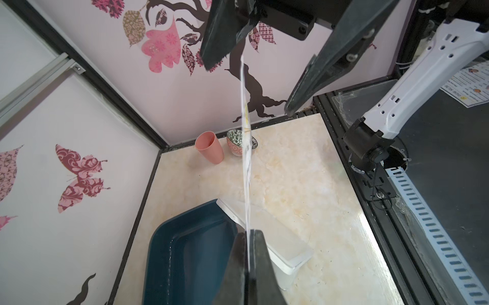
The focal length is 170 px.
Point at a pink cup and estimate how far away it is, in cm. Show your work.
Position in the image: (216, 154)
Edge pixels: (199, 135), (223, 159)
Size in pixels = √((223 - 199)² + (159 - 135)²) = 34 px
Actual size ≈ 11.7 cm
Distance from the camera = focal length · actual size / size in pixels = 170 · 11.7 / 34 = 58.5 cm
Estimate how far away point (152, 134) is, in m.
0.75
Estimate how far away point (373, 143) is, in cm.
37.3
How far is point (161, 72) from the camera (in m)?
0.59
